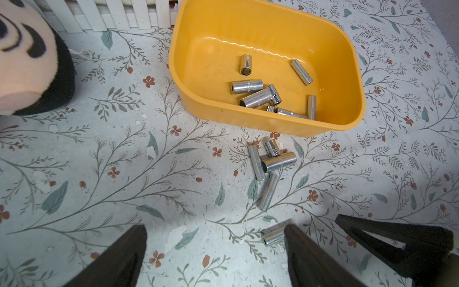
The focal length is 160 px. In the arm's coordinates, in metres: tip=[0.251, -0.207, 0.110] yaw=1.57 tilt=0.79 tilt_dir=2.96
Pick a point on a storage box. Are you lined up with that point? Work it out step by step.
Storage box: at (222, 30)
Spot straight below the gripper: (204, 214)
Error right in the picture ≈ 0.021 m
Error up in the picture ≈ 0.253 m
Picture right, in the arm's axes = (cos(yaw), sin(yaw)) = (cos(1.57), sin(1.57)) = (0.001, 1.000)
Picture up, in the arm's axes = (-sin(yaw), cos(yaw)) = (-1.000, 0.001)
Move = error right * picture right + error up * picture up = 0.021 * (0.001, 1.000) + 0.253 * (-1.000, 0.001) = (-0.253, 0.021) m
Goal = tip + move = (0.251, -0.207) + (-0.253, 0.021) = (-0.002, -0.186) m
Length of the move = sqrt((-0.253)^2 + 0.021^2) = 0.254 m
Lined up (within 0.02 m)? 0.254 >= 0.02, so no
